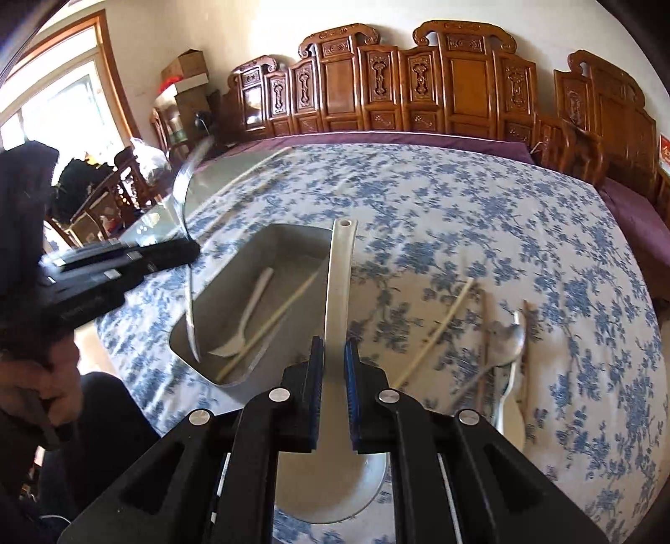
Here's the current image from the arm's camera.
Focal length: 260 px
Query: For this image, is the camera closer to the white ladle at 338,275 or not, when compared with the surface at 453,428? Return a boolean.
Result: false
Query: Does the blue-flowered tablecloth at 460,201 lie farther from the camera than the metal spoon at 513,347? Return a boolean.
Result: true
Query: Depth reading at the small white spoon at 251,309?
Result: 29.8 centimetres
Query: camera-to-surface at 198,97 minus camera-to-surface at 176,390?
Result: 120.5 centimetres
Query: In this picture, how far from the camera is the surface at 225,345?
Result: 27.4 centimetres
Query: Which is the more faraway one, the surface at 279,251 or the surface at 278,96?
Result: the surface at 278,96
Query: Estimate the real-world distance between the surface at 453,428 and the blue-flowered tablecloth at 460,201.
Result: 41.6 centimetres
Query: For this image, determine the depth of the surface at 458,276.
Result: 28.0 centimetres
